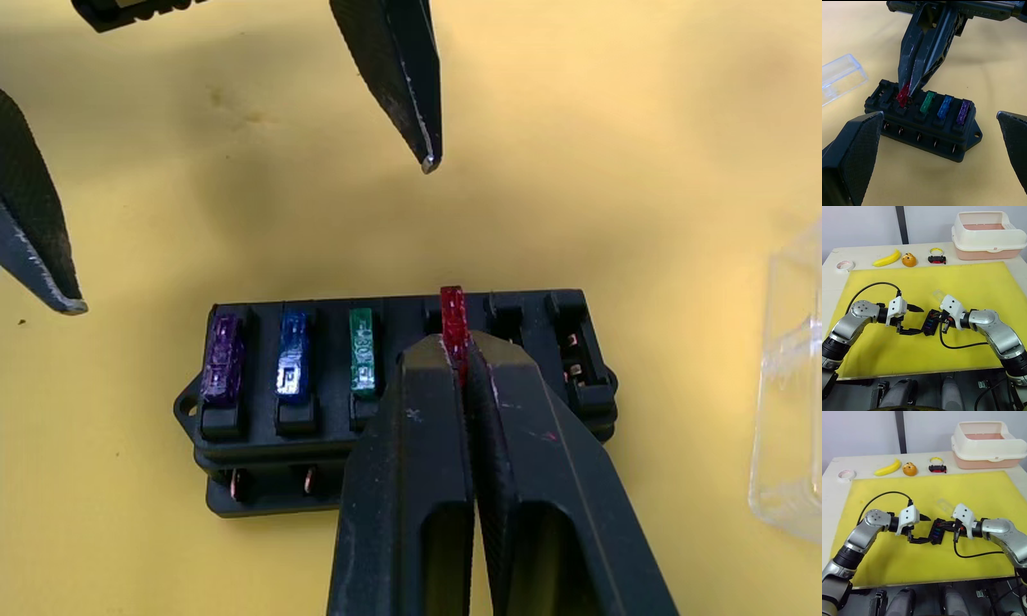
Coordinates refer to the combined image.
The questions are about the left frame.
[request] The fuse box at [328, 372] is how far from the camera in inches? Format: JSON
[reply] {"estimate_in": 4.4}
[request] What's the depth of the spot at [502, 437] in this frame in inches? Format: JSON
[reply] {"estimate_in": 2.6}
[request] What distance is the spot at [197, 279] from the camera at in inches? Format: JSON
[reply] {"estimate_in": 5.7}
[request] In this image, which is closer: the spot at [532, 365] or the spot at [584, 323]? Format: JSON
[reply] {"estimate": "spot at [532, 365]"}
[request] Find the distance between the red fuse at [450, 317] and the camera. Measure in inches. Format: JSON
[reply] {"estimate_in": 4.1}
